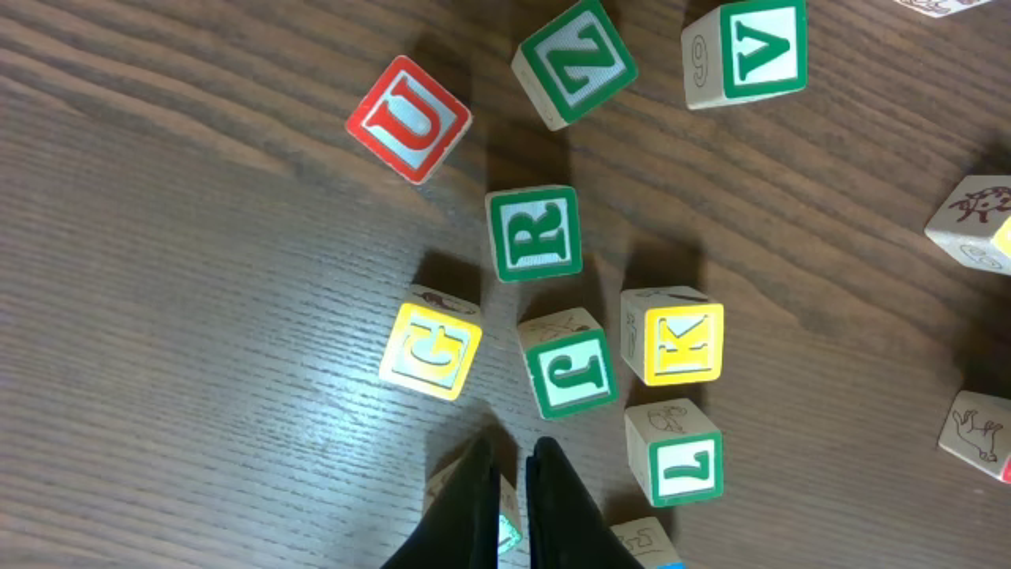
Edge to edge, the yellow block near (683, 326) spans 0.030 m.
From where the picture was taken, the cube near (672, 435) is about 0.200 m away.
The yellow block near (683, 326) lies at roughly 0.187 m from the camera.
